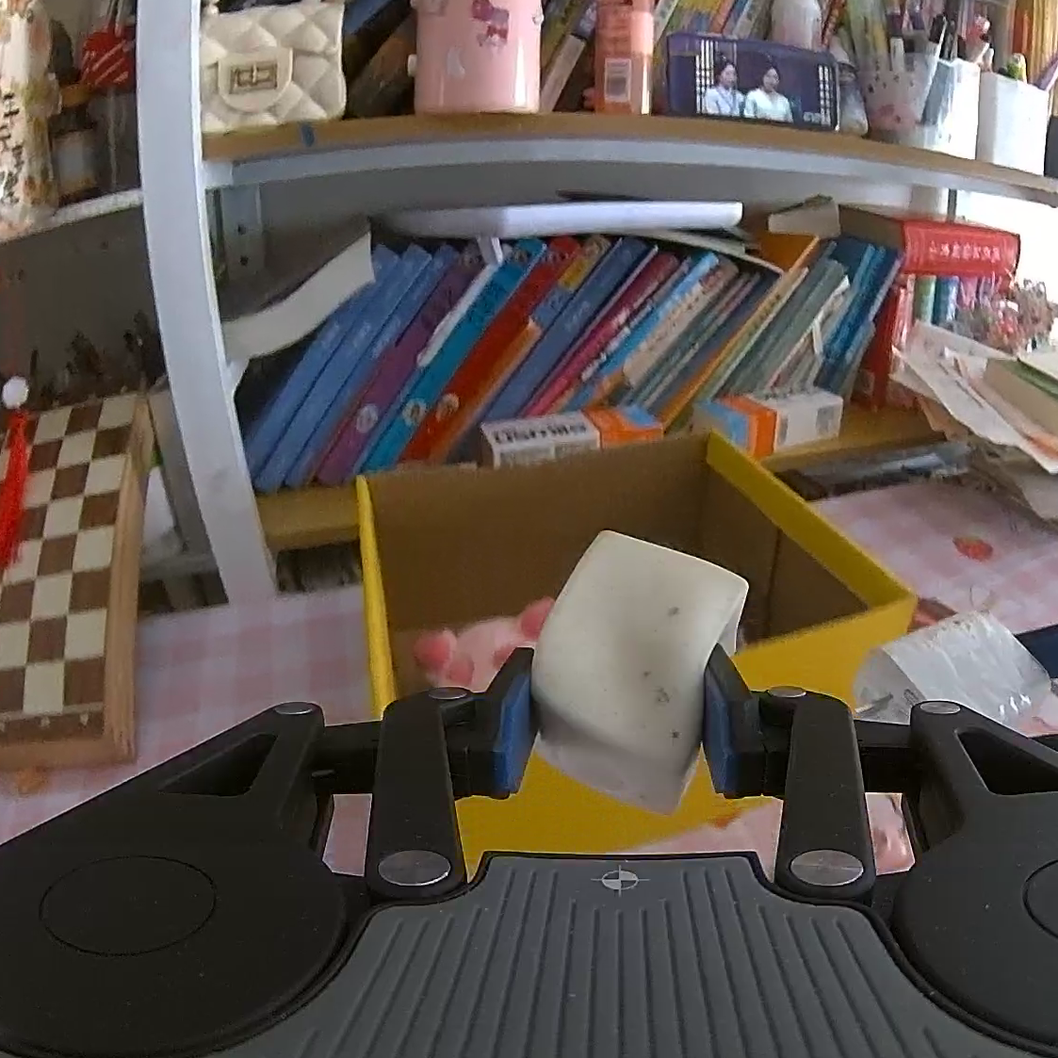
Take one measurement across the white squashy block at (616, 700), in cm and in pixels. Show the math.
Actual size: about 5.6 cm
Edges: (588, 788), (667, 547)
Apparent size = sqrt((667 - 588)^2 + (788 - 547)^2) = 254 px
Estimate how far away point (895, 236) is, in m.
0.715
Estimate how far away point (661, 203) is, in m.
0.456
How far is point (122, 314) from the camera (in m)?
0.583
